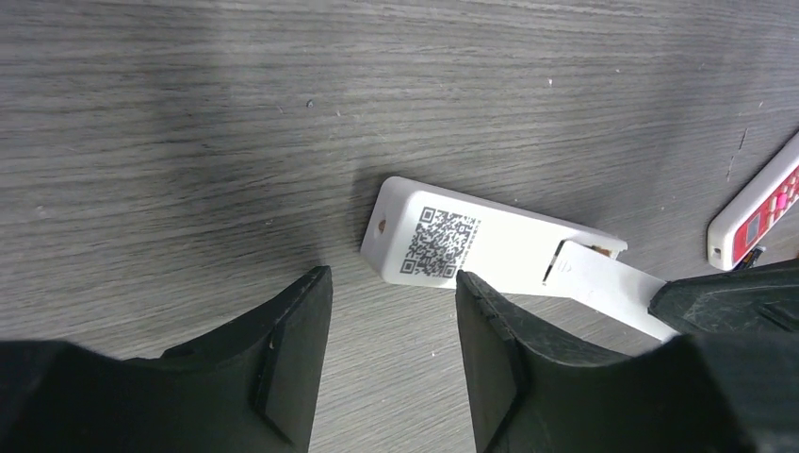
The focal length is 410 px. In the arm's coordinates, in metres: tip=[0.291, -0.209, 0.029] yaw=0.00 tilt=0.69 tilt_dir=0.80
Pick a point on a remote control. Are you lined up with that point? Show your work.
Remote control: pixel (758, 207)
Going straight down, the gripper lands at: (390, 277)
Error right in the picture ≈ 0.311 m
Error up in the picture ≈ -0.025 m, ignoring height (the point only appears above the landing spot because of the viewpoint)
Picture right, in the arm's axes = (cos(yaw), sin(yaw)) = (cos(0.00), sin(0.00)) = (1.000, 0.000)
Picture up, in the arm's axes = (-sin(yaw), cos(yaw)) = (0.000, 1.000)
Move = error right · picture right + error up · picture up = 0.311 · (1.000, 0.000) + (-0.025) · (0.000, 1.000) = (0.311, -0.025) m
Target = tip + move = (0.291, -0.209) + (0.311, -0.025) = (0.602, -0.234) m
Distance to move = √(0.311² + (-0.025)²) = 0.312 m
Lined up (within 0.02 m)? 0.312 ≥ 0.02, so no
